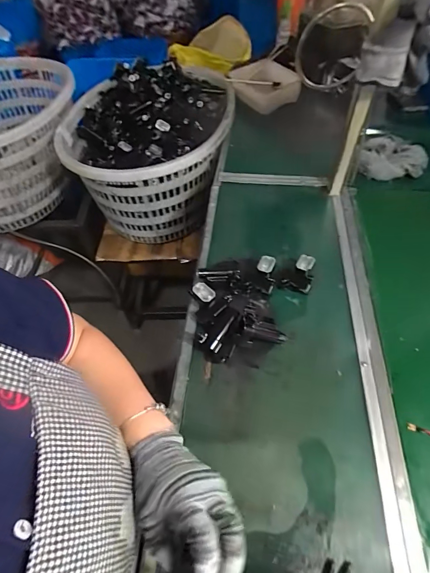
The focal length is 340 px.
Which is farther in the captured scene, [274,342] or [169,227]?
[169,227]

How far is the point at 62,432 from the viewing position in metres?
0.260

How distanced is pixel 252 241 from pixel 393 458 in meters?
0.473

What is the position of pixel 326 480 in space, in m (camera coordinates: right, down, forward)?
(0.144, 0.250, 0.434)

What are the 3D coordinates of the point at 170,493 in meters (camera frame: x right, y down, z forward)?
(-0.039, 0.181, 0.296)

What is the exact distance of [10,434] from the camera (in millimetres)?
232

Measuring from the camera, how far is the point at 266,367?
0.530m

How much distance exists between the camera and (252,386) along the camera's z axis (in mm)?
514

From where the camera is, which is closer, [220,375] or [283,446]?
[283,446]

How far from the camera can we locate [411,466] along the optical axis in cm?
44.5

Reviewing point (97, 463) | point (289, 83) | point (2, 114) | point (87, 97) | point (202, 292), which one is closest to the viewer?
point (97, 463)

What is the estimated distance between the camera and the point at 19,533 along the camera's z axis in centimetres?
20.9

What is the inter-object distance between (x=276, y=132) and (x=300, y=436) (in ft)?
3.244

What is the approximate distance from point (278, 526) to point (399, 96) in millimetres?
1238

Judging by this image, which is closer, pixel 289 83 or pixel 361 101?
pixel 361 101

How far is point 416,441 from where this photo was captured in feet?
1.514

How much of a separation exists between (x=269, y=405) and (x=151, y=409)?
7.71 inches

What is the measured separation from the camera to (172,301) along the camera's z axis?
1566mm

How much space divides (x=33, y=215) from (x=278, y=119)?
33.28 inches

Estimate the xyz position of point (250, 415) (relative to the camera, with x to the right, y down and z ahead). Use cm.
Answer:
(5.2, 18.6, 48.7)

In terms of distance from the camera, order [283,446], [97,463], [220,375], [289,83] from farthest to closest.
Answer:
[289,83] > [220,375] > [283,446] > [97,463]

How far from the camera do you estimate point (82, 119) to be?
1.079 m

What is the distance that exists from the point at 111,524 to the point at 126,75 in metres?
1.222
